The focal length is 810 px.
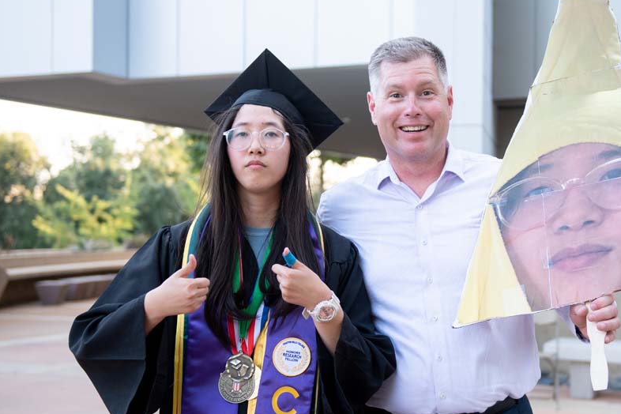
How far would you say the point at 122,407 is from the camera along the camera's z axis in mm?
2303

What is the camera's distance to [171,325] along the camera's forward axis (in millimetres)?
2414

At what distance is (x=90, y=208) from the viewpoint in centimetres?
3173

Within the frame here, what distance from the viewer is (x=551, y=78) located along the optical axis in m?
2.32

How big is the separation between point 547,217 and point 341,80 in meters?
10.8

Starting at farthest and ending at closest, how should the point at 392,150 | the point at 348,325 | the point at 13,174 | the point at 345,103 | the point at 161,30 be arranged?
the point at 13,174 > the point at 345,103 > the point at 161,30 > the point at 392,150 > the point at 348,325

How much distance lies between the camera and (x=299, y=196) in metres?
2.53

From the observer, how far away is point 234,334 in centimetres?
240

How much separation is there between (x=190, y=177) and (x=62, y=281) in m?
18.3

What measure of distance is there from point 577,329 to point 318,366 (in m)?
0.82

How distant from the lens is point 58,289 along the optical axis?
17.7 metres

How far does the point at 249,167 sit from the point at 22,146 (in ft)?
88.7

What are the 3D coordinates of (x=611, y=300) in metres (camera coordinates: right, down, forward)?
(0.83, 0.26, 2.18)

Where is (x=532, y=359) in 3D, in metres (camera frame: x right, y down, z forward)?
(0.72, 0.50, 2.58)

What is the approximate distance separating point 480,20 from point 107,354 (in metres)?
8.05

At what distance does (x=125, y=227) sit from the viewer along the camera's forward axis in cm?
3181

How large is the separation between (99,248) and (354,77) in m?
14.6

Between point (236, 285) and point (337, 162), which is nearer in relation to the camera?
point (236, 285)

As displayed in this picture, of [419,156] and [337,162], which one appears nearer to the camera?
[419,156]

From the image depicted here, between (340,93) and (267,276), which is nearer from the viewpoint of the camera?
(267,276)

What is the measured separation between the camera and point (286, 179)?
2.55m

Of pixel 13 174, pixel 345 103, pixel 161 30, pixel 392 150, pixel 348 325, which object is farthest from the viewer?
pixel 13 174

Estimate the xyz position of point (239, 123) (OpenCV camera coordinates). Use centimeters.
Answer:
(-22, -26, 250)
